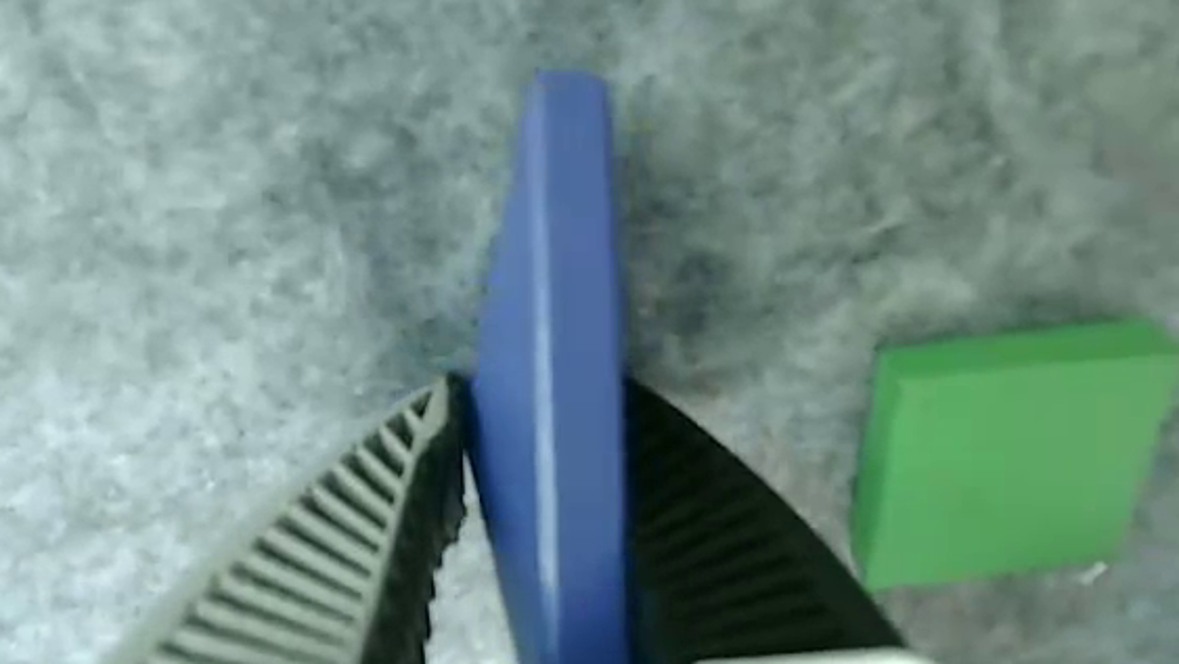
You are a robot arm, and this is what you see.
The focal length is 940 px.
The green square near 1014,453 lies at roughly 11.9 centimeters from the camera.
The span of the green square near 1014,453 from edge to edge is 3.6 centimeters.
